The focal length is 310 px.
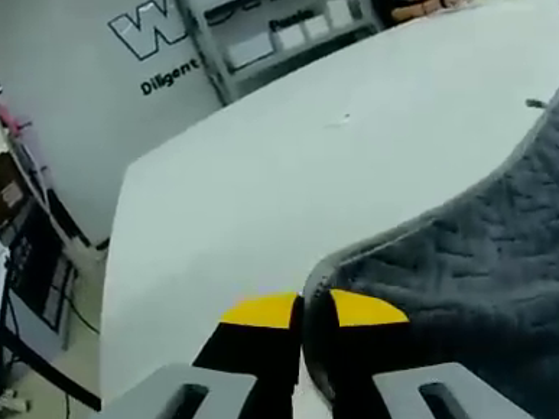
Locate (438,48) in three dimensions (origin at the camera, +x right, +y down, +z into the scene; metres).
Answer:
(0.404, -0.402, 0.627)

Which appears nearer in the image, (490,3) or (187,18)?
(490,3)

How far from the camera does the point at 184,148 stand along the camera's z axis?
0.783m

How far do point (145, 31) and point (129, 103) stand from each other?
603mm

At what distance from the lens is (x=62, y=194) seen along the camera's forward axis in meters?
2.058

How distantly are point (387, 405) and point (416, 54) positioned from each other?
0.799 meters

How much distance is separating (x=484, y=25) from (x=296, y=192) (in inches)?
33.06

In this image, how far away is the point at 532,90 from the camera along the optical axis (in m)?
0.313

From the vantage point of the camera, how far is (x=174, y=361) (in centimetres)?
24.6

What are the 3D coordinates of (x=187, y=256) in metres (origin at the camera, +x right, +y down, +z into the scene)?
(-0.116, 0.061, 0.373)

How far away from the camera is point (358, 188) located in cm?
33.5

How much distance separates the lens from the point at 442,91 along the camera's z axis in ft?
1.410

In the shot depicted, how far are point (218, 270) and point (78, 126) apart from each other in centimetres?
235.4

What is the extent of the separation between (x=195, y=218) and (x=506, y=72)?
1.879ft

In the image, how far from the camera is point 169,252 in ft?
1.304

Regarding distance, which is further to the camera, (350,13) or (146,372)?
(350,13)

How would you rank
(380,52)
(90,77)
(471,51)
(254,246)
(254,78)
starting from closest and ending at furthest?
(254,246) → (471,51) → (380,52) → (90,77) → (254,78)

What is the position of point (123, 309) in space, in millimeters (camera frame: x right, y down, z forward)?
(-195, 131, 335)

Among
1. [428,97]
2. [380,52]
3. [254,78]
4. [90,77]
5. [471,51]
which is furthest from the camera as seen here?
[254,78]

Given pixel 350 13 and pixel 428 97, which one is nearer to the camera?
pixel 428 97

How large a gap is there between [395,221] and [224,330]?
221mm

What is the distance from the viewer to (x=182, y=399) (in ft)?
0.197

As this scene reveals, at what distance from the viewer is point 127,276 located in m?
0.392
